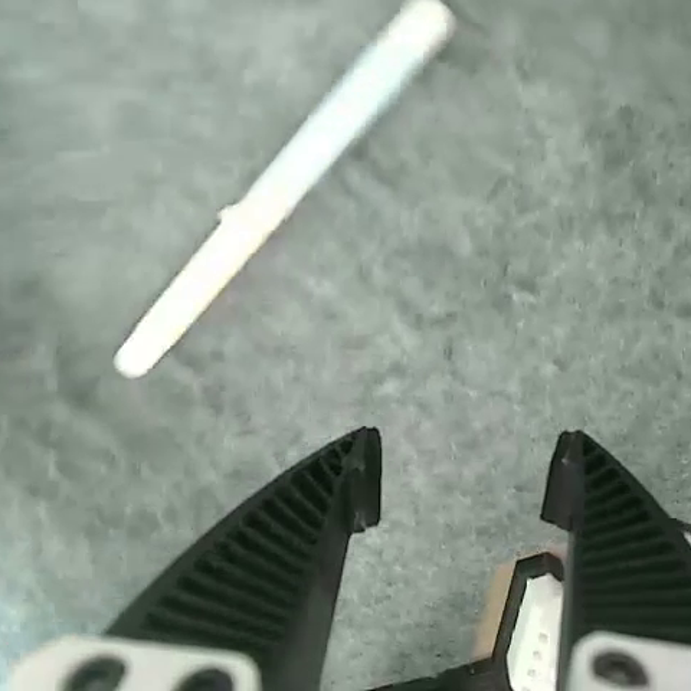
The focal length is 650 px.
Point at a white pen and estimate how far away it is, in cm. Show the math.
Pixel: (287, 182)
Edge pixels: (263, 172), (298, 202)
Span in pixels = sqrt((298 - 263)^2 + (202 - 172)^2) = 46 px
Actual span: about 1.3 cm
Distance = focal length * actual span / span in pixels = 650 * 1.3 / 46 = 18.4 cm
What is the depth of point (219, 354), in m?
0.22
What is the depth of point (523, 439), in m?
0.23
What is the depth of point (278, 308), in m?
0.21
